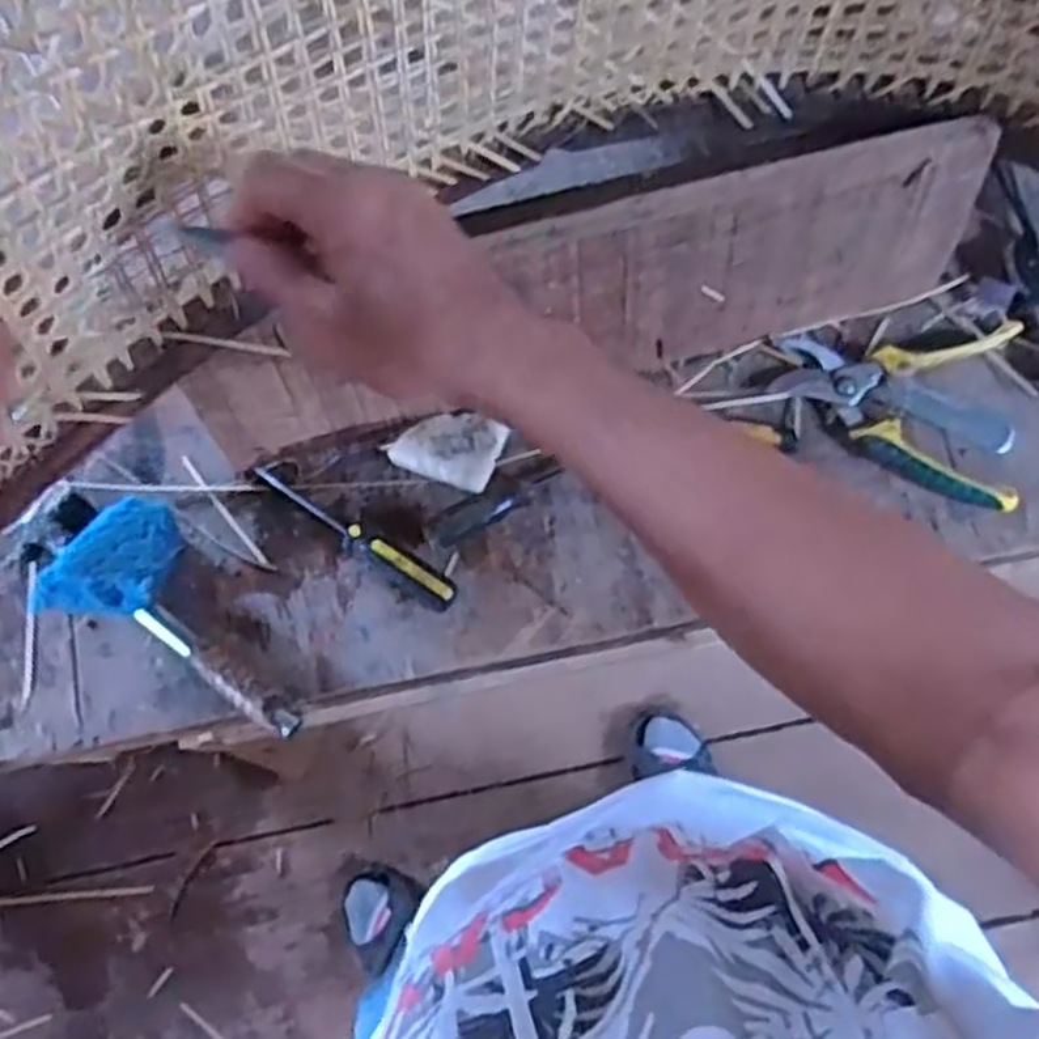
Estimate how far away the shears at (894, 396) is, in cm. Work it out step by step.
Edges: (778, 341), (1008, 341)
Physical size across the line of sight ≈ 16.4 cm
Size in pixels = 1008 - 778 = 230 px
Focal length ≈ 970 px
Depth = focal length × physical size / size in pixels = 970 × 16.4 / 230 = 69.2 cm
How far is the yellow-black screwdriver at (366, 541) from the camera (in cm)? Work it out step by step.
Edges: (256, 467), (452, 602)
Physical size across the line of sight ≈ 16.4 cm
Size in pixels = √((452 - 256)² + (602 - 467)²) = 238 px
Depth = focal length × physical size / size in pixels = 970 × 16.4 / 238 = 66.8 cm
